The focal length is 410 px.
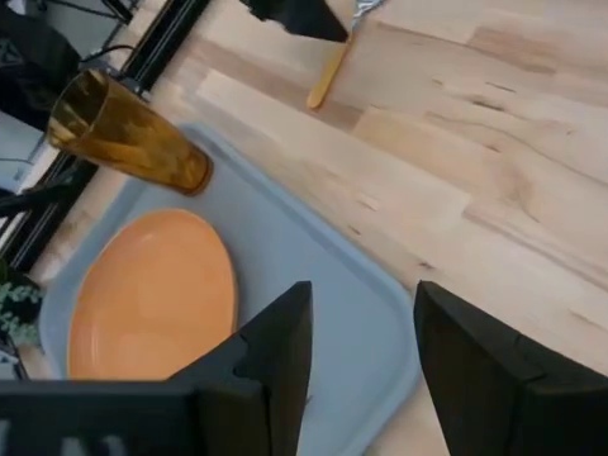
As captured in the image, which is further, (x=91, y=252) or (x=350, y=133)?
(x=91, y=252)

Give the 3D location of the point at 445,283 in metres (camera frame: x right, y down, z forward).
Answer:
(0.119, 0.046, 0.337)

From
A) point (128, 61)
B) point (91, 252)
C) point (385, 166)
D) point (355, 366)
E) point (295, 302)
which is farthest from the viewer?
point (128, 61)

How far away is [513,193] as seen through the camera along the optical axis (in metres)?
0.331

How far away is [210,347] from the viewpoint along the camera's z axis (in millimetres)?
431

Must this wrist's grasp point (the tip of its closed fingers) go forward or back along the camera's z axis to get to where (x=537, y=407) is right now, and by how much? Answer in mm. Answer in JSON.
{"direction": "back", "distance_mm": 56}

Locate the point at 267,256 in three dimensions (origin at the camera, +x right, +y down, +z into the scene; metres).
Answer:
(-0.038, 0.030, 0.439)

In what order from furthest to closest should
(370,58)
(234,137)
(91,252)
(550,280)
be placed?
(91,252)
(234,137)
(370,58)
(550,280)

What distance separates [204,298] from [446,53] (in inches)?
14.17

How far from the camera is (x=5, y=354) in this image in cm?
61.2

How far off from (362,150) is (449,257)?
146 mm

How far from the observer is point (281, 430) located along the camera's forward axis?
0.226ft

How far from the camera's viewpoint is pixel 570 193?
309 mm

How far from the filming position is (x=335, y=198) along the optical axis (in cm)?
42.1

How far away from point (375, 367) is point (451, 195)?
164 mm

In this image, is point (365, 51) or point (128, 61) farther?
point (128, 61)

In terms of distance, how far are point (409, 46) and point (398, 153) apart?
12.7 cm

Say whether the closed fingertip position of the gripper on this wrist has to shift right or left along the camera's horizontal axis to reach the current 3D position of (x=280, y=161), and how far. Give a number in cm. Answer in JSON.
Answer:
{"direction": "left", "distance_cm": 4.3}

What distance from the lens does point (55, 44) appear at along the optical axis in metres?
0.546

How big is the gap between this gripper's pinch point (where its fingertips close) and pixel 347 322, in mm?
270

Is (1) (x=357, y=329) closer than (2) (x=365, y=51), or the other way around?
(1) (x=357, y=329)

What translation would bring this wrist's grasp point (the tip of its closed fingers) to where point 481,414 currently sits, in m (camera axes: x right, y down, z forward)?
(0.014, 0.013, -0.039)

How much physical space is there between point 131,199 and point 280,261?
285 mm

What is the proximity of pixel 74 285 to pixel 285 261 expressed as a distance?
34.5 centimetres

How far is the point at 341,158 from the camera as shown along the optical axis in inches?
17.00

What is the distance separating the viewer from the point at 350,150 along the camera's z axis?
0.429 metres

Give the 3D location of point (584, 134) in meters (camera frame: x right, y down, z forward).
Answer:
(0.226, -0.075, 0.316)
